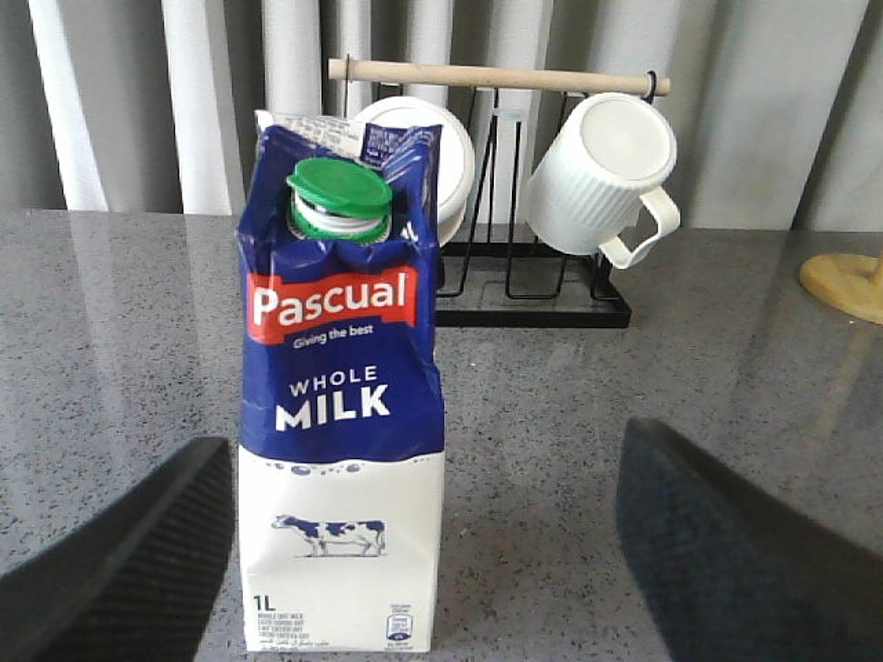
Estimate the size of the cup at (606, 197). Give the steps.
Real size ≈ 11.5 cm
Edge pixels: (571, 254), (660, 113)
Size in pixels = √((660 − 571)² + (254 − 113)²) = 167 px
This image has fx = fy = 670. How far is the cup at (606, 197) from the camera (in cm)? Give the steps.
Distance from the camera = focal length × real size / size in pixels = 670 × 11.5 / 167 = 46.1 cm
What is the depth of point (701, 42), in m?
0.65
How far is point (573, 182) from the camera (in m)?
0.44
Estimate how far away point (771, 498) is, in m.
0.08
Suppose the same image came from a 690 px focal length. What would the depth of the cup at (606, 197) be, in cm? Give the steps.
Distance from the camera = focal length × real size / size in pixels = 690 × 11.5 / 167 = 47.5 cm
